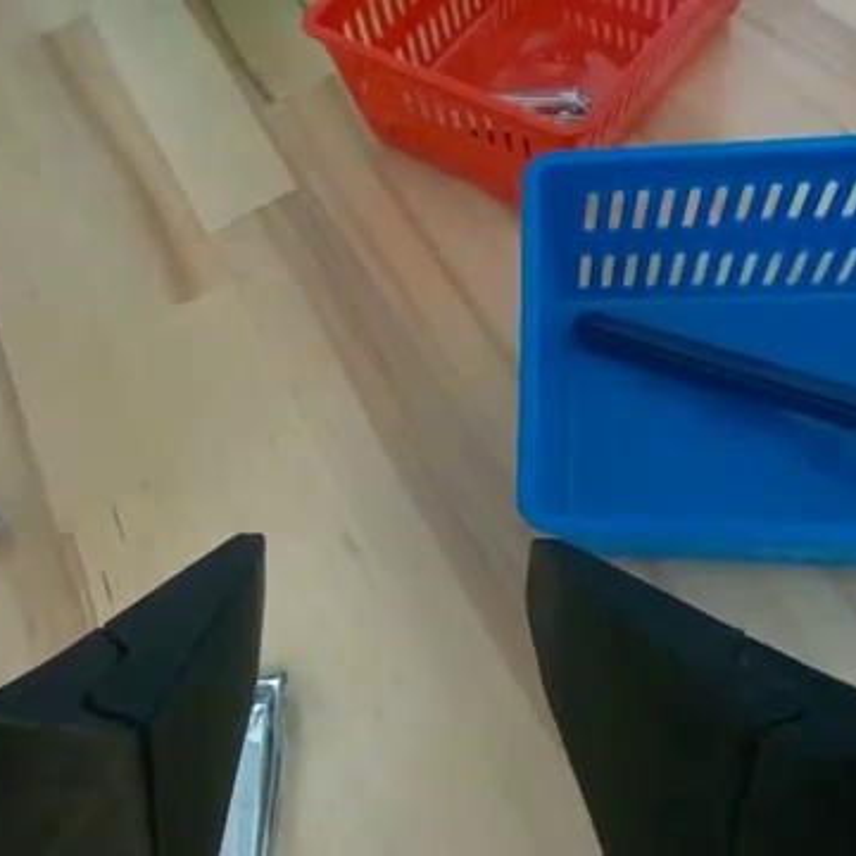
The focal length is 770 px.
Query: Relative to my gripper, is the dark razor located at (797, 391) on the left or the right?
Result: Right.
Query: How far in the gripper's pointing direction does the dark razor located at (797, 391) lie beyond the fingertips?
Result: 113 millimetres.
